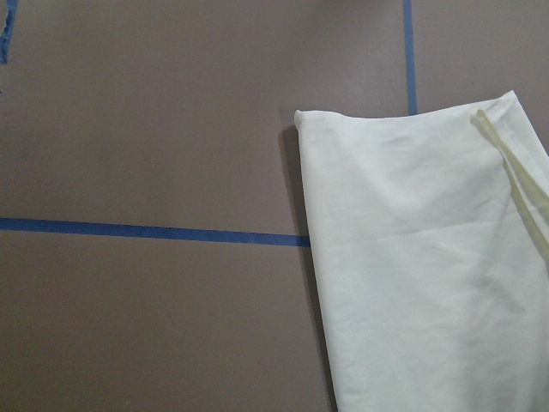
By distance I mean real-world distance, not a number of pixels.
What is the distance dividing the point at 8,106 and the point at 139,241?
0.166 metres

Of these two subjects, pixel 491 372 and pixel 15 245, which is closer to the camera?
pixel 15 245

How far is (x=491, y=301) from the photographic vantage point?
38.0 cm

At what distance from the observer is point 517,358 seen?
14.64 inches

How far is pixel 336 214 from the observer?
37.4 cm

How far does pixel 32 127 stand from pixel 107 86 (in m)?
0.074

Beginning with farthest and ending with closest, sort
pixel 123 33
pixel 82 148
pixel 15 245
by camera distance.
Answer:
1. pixel 123 33
2. pixel 82 148
3. pixel 15 245

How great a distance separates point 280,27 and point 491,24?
0.251 meters

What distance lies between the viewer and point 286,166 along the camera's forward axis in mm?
379

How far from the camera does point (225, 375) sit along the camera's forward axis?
331 mm

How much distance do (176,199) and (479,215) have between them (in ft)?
0.969

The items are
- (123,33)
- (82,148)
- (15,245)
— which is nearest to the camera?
(15,245)

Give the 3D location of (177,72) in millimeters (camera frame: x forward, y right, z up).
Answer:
(380, -93, 129)

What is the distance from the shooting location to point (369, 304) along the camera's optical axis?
36.1 cm

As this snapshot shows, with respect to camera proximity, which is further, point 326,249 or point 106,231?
point 326,249

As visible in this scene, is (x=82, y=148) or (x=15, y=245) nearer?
(x=15, y=245)

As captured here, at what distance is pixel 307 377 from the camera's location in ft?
1.122

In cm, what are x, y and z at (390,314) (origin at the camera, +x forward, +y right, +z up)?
(36.2, 10.5, -9.6)

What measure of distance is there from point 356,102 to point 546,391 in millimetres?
330

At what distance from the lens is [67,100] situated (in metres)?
0.356

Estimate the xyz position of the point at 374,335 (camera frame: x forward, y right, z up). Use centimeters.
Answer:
(35.6, 8.9, -11.3)

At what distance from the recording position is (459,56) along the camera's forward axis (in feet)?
1.449

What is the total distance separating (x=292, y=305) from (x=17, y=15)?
36.5 centimetres
